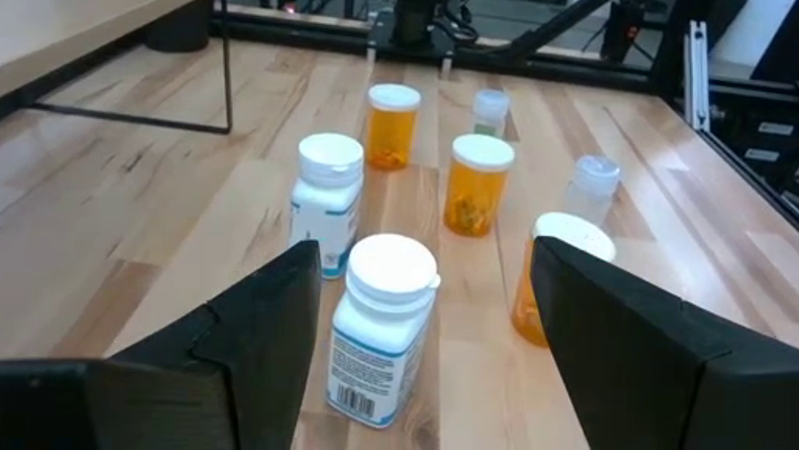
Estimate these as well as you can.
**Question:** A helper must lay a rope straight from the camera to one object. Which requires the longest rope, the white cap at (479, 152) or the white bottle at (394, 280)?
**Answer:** the white cap

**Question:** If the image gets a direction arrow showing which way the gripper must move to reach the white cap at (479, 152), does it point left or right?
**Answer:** right

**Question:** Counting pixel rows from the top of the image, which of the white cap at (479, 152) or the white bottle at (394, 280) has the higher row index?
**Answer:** the white bottle

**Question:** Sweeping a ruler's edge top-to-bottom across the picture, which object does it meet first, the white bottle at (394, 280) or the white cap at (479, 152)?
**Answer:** the white cap

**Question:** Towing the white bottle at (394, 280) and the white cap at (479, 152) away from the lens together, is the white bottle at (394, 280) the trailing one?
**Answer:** yes

